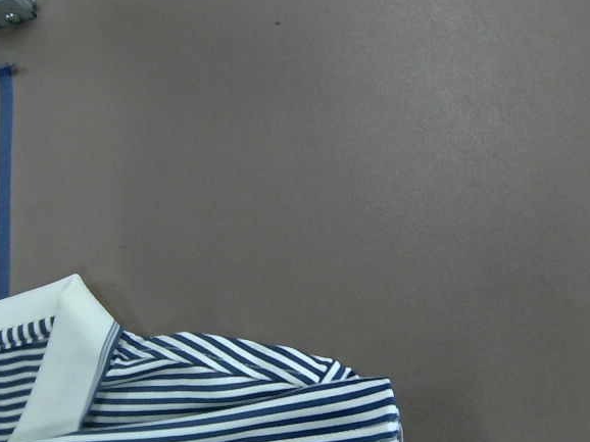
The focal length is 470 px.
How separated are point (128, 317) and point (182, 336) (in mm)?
37

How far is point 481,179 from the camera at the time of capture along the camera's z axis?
23.5 cm

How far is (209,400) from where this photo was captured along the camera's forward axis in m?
0.231

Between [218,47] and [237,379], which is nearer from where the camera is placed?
[237,379]

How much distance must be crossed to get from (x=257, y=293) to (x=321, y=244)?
0.042m

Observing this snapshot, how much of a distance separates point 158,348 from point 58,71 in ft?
0.632

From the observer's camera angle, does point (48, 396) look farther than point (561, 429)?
Yes

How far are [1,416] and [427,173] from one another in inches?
10.36

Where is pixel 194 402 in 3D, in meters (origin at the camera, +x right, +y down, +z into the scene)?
(-0.050, 0.090, 0.233)

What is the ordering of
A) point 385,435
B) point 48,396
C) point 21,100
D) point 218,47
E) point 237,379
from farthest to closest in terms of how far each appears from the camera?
point 21,100 → point 218,47 → point 48,396 → point 237,379 → point 385,435

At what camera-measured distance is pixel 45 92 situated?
30.6 cm

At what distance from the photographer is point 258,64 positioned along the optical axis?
10.93 inches

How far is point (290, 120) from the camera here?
0.870ft

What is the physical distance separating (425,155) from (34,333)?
23.3cm

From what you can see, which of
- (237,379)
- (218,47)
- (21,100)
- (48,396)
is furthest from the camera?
(21,100)

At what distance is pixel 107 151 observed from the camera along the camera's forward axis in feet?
0.939

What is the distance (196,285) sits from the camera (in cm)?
25.4

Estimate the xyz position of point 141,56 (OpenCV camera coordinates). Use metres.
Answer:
(-0.096, -0.103, 0.296)

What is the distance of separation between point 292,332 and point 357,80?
141mm

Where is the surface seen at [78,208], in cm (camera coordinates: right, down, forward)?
(-12.9, -0.7, 28.2)

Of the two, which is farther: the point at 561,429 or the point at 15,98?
the point at 15,98

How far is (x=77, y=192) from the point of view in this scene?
284 mm

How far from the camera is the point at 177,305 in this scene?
254 mm
